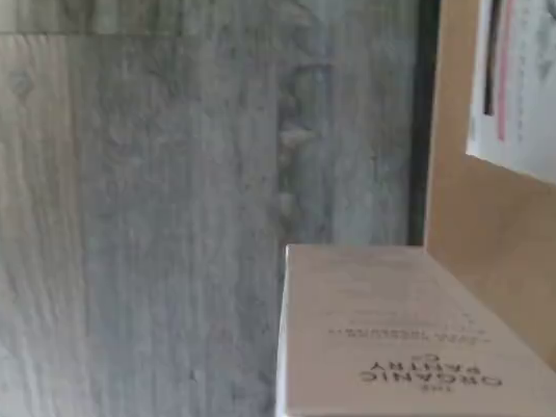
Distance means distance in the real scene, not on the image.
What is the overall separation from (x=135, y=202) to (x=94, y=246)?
4.6cm

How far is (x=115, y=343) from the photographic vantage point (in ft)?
1.543

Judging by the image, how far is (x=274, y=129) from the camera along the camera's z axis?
44.0 cm

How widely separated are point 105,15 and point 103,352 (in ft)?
0.798

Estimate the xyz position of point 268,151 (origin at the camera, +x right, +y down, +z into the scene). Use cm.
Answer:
(-0.7, -4.1, 44.3)

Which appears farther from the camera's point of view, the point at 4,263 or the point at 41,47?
the point at 4,263

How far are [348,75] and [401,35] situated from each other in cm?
4.4

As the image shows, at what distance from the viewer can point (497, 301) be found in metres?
0.390

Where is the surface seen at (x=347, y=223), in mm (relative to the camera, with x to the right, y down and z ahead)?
(51, 11, 454)

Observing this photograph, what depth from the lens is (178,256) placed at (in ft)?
1.501

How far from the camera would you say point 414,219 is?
454 mm

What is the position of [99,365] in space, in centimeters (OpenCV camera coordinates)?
(-13.5, 11.9, 47.4)

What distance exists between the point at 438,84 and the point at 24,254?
310 mm

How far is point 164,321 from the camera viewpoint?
468 millimetres

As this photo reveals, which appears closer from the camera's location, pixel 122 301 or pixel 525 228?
pixel 525 228

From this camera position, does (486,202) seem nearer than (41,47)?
Yes

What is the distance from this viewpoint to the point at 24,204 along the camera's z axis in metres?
0.448

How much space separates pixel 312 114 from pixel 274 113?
26 mm

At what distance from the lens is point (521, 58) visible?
11.14 inches

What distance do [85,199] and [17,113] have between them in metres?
0.074

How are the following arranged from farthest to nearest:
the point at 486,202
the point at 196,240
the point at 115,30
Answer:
the point at 196,240
the point at 115,30
the point at 486,202

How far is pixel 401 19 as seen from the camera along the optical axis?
1.402 feet

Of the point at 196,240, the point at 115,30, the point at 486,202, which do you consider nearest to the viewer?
the point at 486,202
